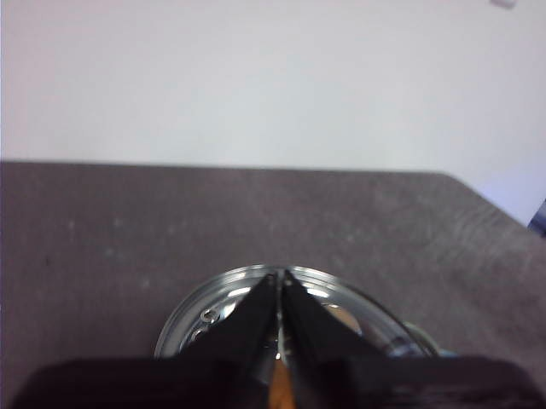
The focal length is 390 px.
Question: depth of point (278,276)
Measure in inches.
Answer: 5 inches

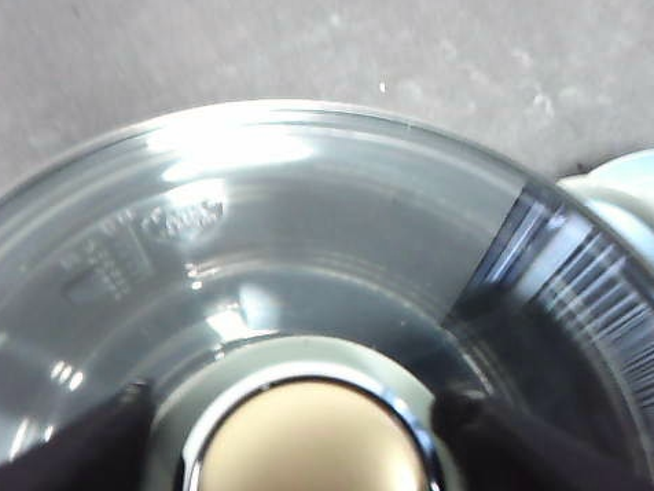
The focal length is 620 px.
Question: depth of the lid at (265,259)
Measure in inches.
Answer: 9 inches

